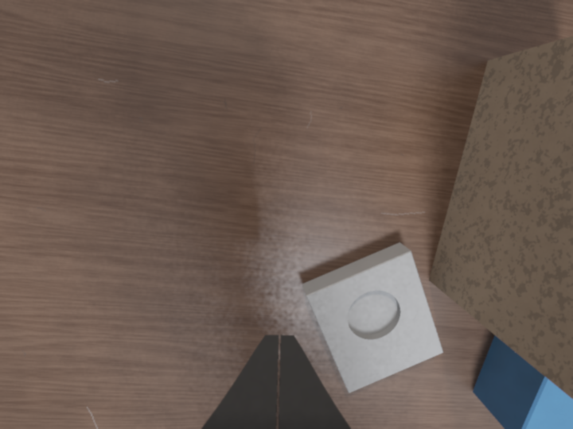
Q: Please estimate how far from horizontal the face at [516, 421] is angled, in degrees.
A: 90°
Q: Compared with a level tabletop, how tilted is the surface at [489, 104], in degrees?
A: 90°
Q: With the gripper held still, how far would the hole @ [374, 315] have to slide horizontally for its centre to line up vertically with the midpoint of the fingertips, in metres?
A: 0.06 metres
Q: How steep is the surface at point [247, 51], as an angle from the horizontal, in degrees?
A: 0°
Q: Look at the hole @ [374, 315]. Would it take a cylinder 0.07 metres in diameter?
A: no
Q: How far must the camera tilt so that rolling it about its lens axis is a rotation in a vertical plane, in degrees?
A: 74°
